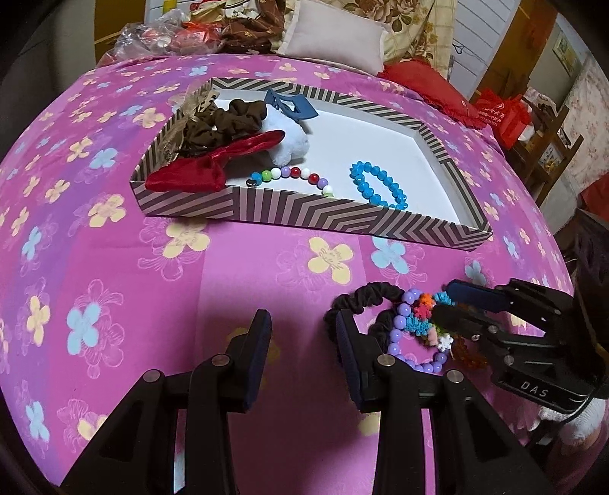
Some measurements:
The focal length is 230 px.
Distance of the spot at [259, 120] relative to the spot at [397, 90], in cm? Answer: They're about 50.6 centimeters apart.
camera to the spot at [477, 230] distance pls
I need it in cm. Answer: Depth: 17.9 centimeters.
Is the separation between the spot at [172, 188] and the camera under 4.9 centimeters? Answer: No
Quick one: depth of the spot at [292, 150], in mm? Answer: Roughly 190 millimeters from the viewpoint.
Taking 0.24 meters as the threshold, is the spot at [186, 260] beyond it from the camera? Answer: No
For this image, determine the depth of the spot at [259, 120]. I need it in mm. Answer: It's about 160 millimeters away.
